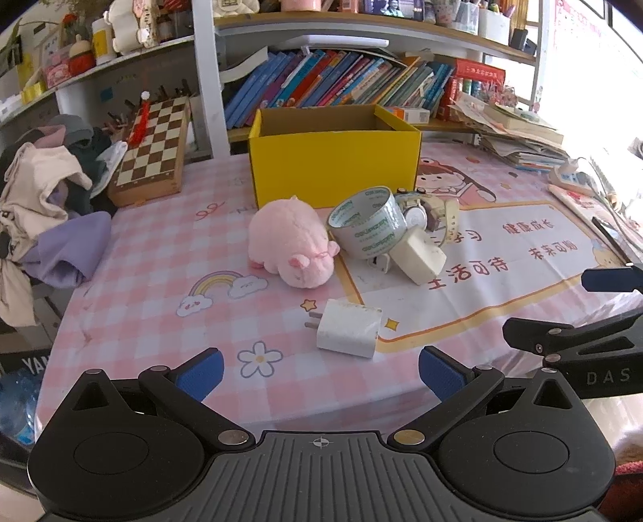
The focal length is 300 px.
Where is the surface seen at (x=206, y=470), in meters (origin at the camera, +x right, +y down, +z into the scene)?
(-0.024, 0.039, 0.048)

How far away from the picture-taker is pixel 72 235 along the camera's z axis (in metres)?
0.322

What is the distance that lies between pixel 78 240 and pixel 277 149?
31.4cm

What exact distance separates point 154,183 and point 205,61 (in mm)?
285

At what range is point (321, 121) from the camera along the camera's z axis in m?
0.524

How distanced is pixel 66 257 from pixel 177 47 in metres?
0.728

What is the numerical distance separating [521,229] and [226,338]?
18.15 inches

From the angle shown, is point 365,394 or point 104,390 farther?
point 365,394

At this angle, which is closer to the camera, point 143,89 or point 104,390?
point 104,390

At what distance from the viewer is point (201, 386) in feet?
0.359

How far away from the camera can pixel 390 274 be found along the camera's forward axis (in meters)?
0.332

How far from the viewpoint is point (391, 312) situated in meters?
0.293

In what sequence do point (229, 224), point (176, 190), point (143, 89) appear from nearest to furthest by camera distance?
point (229, 224), point (176, 190), point (143, 89)

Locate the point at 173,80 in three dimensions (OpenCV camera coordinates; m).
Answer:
(-0.448, -0.589, 0.675)

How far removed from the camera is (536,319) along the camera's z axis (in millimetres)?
277

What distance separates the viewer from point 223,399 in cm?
22.5

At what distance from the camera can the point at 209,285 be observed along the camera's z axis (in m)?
0.325
